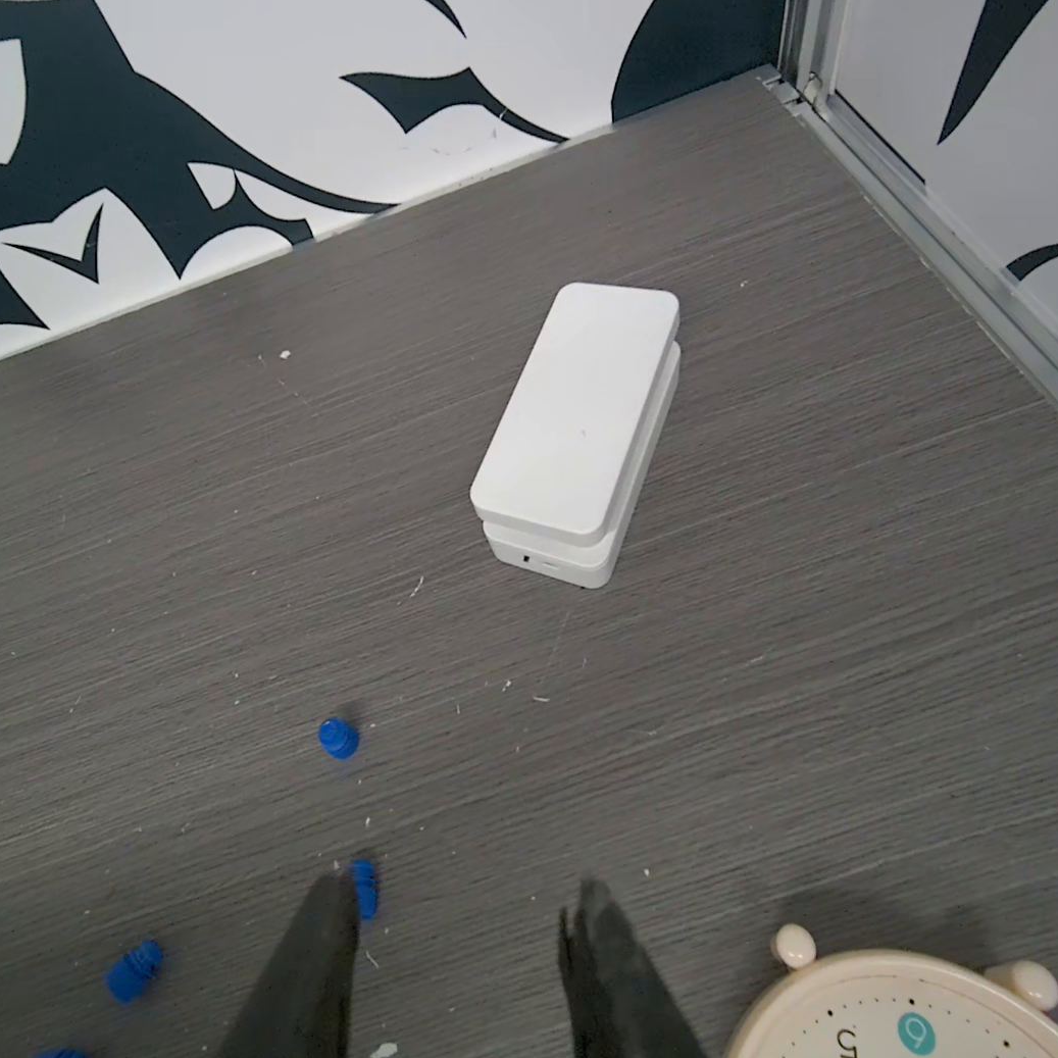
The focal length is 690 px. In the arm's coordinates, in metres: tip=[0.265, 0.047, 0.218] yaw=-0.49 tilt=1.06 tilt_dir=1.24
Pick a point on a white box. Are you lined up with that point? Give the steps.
White box: pixel (561, 472)
Where the gripper would land if it went straight down: (636, 967)
Gap right in the image ≈ -0.009 m
Gap up in the image ≈ 0.185 m
Image right, in the arm's axes = (cos(yaw), sin(yaw)) = (cos(-0.49), sin(-0.49)) = (0.882, -0.471)
Image up, in the arm's axes = (-sin(yaw), cos(yaw)) = (0.471, 0.882)
Move = gap right * image right + gap up * image up = -0.009 * (0.882, -0.471) + 0.185 * (0.471, 0.882) = (0.079, 0.167) m
New position = tip + move = (0.265, 0.047) + (0.079, 0.167) = (0.344, 0.214) m
Length of the move = sqrt(0.079^2 + 0.167^2) = 0.185 m
Lined up (within 0.02 m)? 0.185 >= 0.02, so no
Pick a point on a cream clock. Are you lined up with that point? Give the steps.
Cream clock: pixel (895, 1038)
Where the gripper would land if it went straight down: (636, 967)
Gap right in the image ≈ 0.082 m
Gap up in the image ≈ -0.018 m
Image right, in the arm's axes = (cos(yaw), sin(yaw)) = (cos(-0.49), sin(-0.49)) = (0.882, -0.471)
Image up, in the arm's axes = (-sin(yaw), cos(yaw)) = (0.471, 0.882)
Move = gap right * image right + gap up * image up = 0.082 * (0.882, -0.471) + (-0.018) * (0.471, 0.882) = (0.064, -0.054) m
New position = tip + move = (0.265, 0.047) + (0.064, -0.054) = (0.329, -0.007) m
Length of the move = sqrt(0.064^2 + (-0.054)^2) = 0.084 m
Lined up (within 0.02 m)? 0.084 >= 0.02, so no
